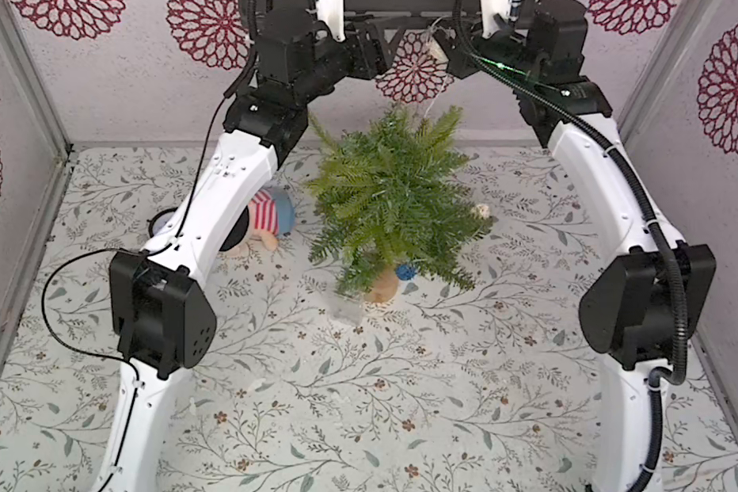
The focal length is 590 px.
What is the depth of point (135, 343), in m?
0.616
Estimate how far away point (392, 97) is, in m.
1.210
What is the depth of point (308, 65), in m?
0.685
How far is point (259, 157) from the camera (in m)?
0.643
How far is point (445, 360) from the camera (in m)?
0.939
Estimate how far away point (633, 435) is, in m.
0.623
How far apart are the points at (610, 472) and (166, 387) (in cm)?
50.2
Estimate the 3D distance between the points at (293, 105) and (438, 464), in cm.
54.6
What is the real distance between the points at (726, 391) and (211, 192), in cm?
90.4
